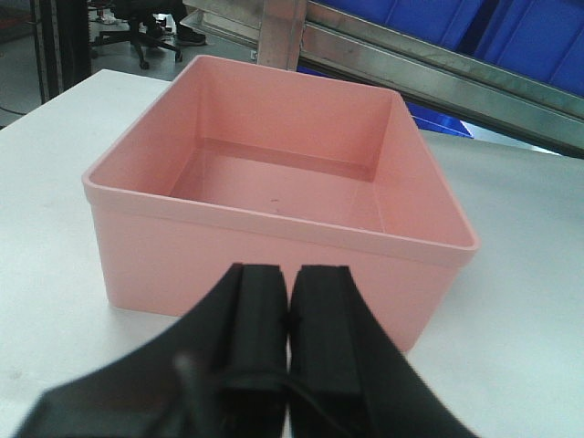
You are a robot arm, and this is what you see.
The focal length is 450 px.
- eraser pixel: Eraser not visible.
